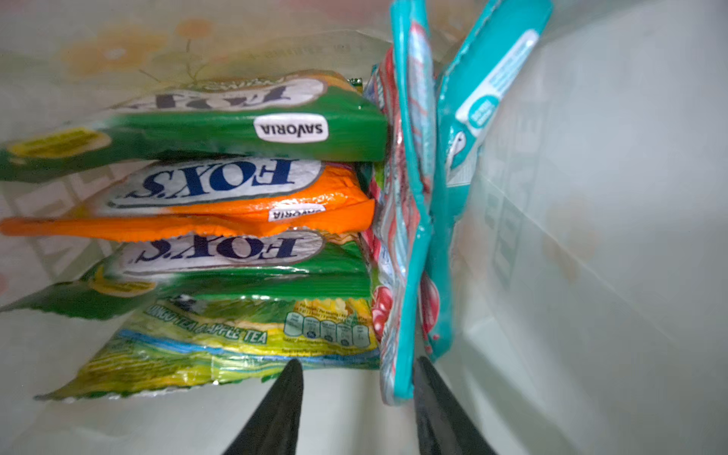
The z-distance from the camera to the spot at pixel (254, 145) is 5.0in.
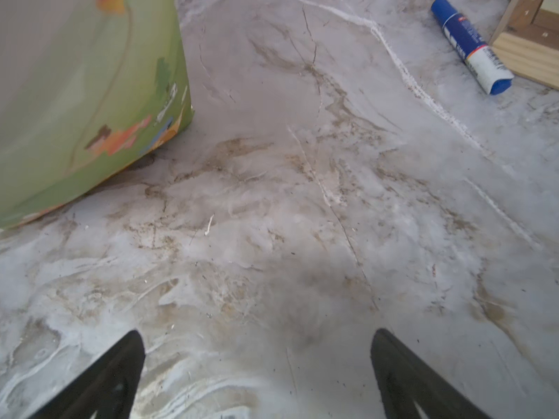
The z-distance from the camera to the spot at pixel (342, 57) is 10.6in.
